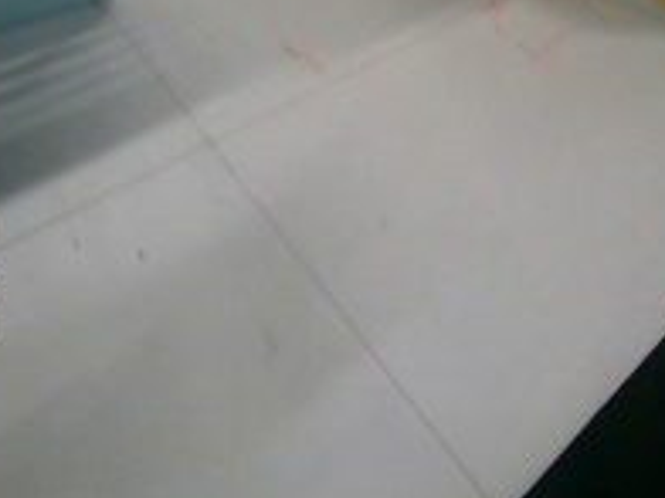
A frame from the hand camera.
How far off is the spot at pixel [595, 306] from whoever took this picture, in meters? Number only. 0.204
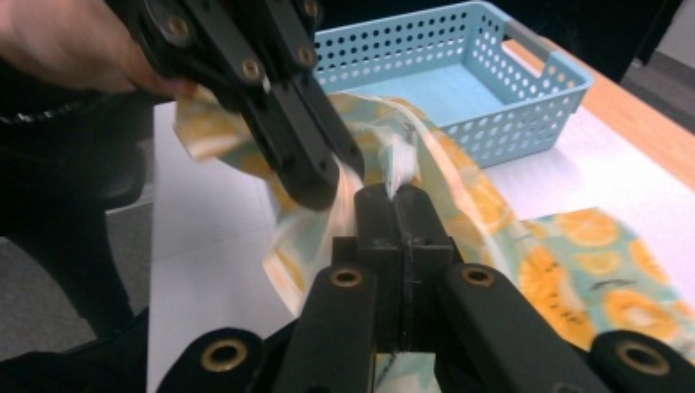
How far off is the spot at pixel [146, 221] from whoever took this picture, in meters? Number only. 1.259
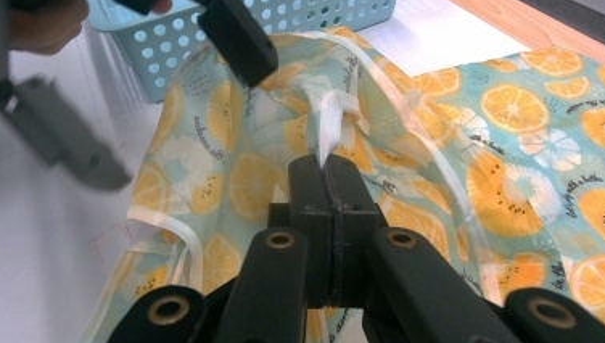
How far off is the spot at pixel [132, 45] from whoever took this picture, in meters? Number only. 0.254
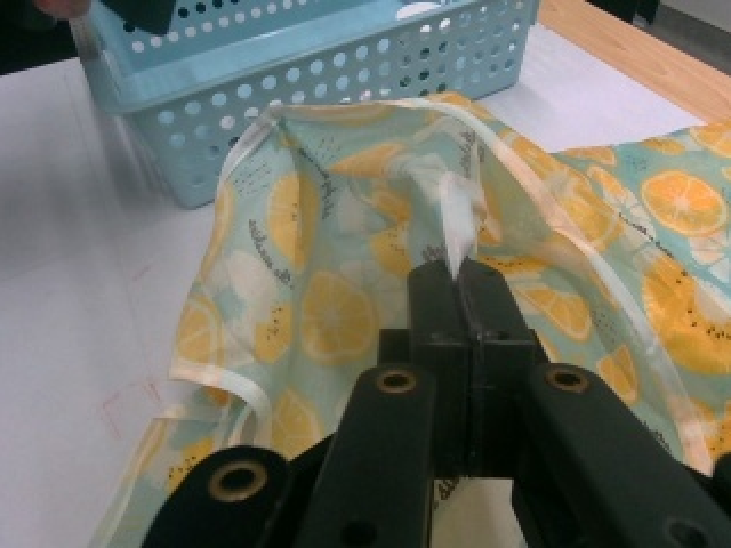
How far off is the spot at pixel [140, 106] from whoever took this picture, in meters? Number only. 0.262
